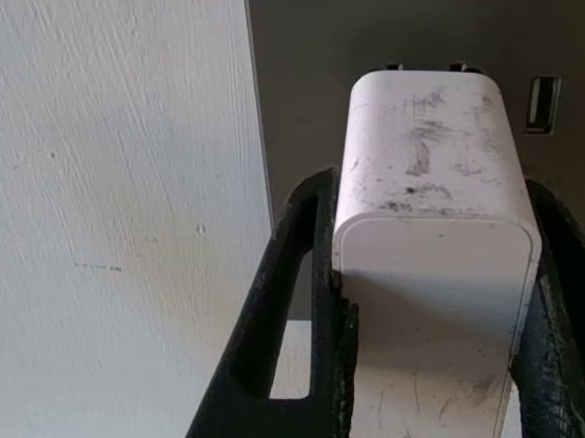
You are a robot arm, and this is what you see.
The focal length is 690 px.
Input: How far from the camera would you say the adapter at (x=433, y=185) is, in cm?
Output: 10.0 cm.
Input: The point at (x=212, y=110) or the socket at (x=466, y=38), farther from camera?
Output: The point at (x=212, y=110).
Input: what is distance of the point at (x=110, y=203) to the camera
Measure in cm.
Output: 17.9 cm.
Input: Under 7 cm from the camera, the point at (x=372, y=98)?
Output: No.
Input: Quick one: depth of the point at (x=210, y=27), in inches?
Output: 6.0 in.
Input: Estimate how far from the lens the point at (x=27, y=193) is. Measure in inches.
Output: 7.1 in.
